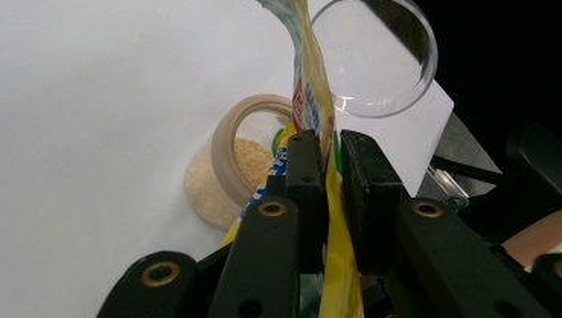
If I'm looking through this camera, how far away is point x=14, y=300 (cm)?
20.3cm
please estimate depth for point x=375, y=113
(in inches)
8.3in
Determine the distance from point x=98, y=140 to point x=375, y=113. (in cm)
20.1cm
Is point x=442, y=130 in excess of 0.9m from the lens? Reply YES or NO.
NO
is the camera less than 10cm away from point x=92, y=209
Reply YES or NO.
NO
